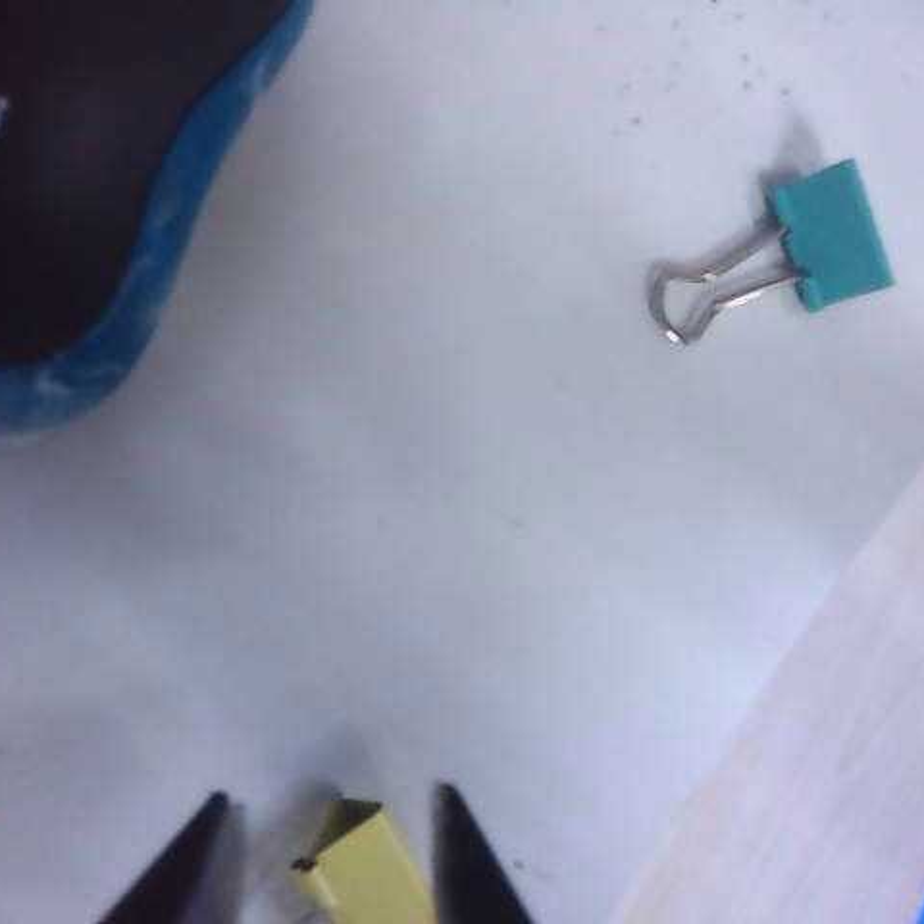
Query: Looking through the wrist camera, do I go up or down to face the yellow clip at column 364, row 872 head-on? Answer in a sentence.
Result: In the wrist camera image, pointing straight at the yellow clip at column 364, row 872 requires the gripper to move down.
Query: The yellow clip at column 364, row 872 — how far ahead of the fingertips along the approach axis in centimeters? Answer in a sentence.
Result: Depth-wise, along the approach, the yellow clip at column 364, row 872 lies in front of the fingers by 2.4 cm.
